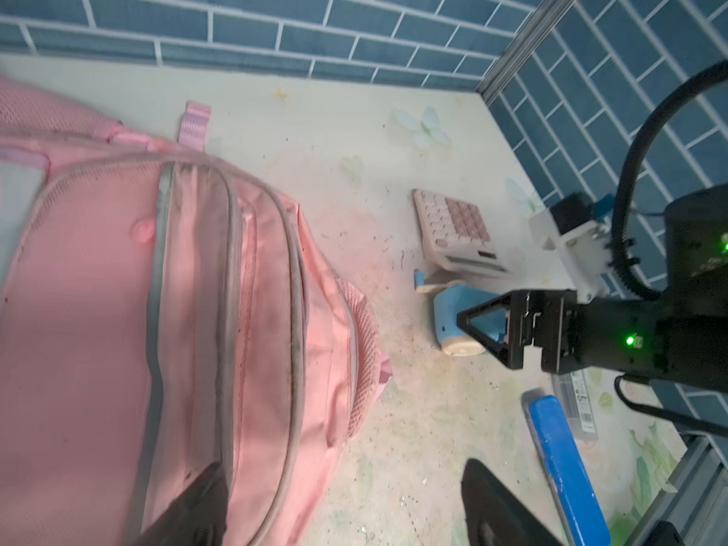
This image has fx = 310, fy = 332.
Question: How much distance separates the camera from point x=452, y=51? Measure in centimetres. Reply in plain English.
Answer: Point x=452, y=51 lies at roughly 62.1 centimetres from the camera.

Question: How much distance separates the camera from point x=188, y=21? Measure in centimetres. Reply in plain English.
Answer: Point x=188, y=21 lies at roughly 38.4 centimetres from the camera.

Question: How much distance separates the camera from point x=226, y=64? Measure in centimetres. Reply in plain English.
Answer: Point x=226, y=64 lies at roughly 44.3 centimetres from the camera.

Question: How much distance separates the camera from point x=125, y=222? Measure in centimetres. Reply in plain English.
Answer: Point x=125, y=222 lies at roughly 23.7 centimetres from the camera.

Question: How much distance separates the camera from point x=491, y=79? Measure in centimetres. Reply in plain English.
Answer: Point x=491, y=79 lies at roughly 72.2 centimetres from the camera.

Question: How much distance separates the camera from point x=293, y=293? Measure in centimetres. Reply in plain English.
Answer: Point x=293, y=293 lies at roughly 22.4 centimetres from the camera.

